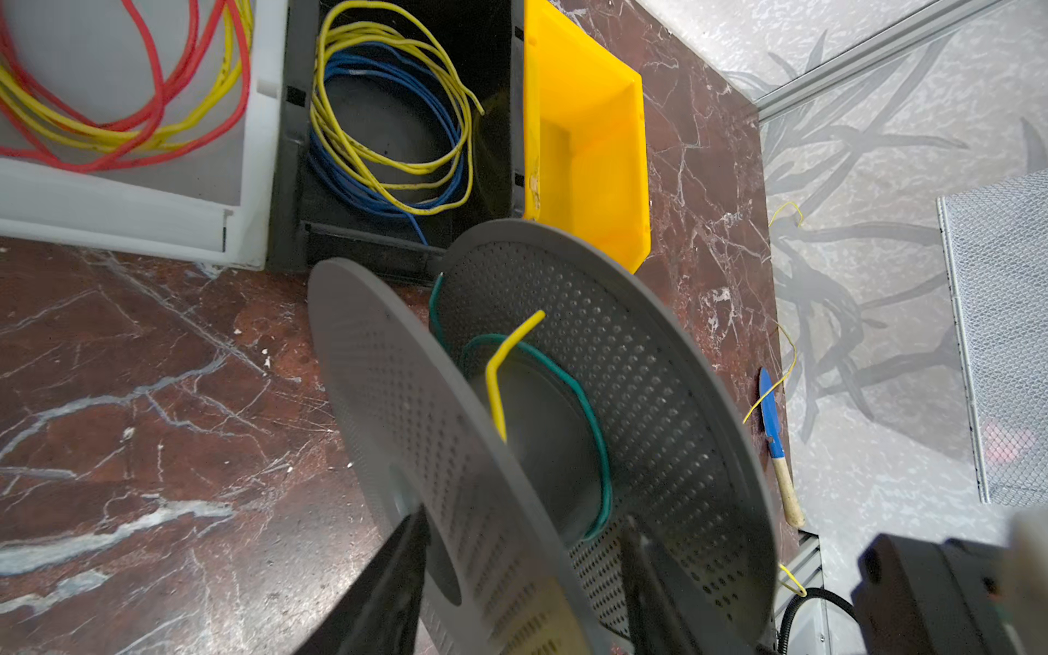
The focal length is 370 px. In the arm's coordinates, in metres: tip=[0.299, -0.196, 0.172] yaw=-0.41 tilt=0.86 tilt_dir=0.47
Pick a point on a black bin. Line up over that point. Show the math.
Black bin: pixel (318, 228)
Where the gripper would land: (358, 453)
Gap right in the picture: about -0.036 m
Gap up in the picture: about 0.109 m
Picture right, in the arm's axes = (cos(yaw), sin(yaw)) = (cos(-0.41), sin(-0.41)) = (0.917, -0.399)
Picture up, in the arm's axes = (-sin(yaw), cos(yaw)) = (0.399, 0.917)
Move = gap right * picture right + gap up * picture up = -0.036 * (0.917, -0.399) + 0.109 * (0.399, 0.917) = (0.010, 0.114) m
New position = tip + move = (0.299, -0.196) + (0.010, 0.114) = (0.309, -0.082) m
Length of the move = sqrt(0.010^2 + 0.114^2) = 0.114 m
Lined up to begin with (within 0.02 m)? 0.114 >= 0.02, so no
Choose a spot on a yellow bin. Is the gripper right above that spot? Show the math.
Yellow bin: pixel (584, 96)
Where the gripper would land: (358, 453)
Gap right in the picture: about 0.150 m
Gap up in the picture: about 0.265 m
Picture right, in the arm's axes = (cos(yaw), sin(yaw)) = (cos(-0.41), sin(-0.41)) = (0.917, -0.399)
Picture up, in the arm's axes = (-sin(yaw), cos(yaw)) = (0.399, 0.917)
Move = gap right * picture right + gap up * picture up = 0.150 * (0.917, -0.399) + 0.265 * (0.399, 0.917) = (0.243, 0.183) m
New position = tip + move = (0.299, -0.196) + (0.243, 0.183) = (0.542, -0.013) m
Length of the move = sqrt(0.243^2 + 0.183^2) = 0.304 m
Lined up (within 0.02 m)? 0.304 >= 0.02, so no
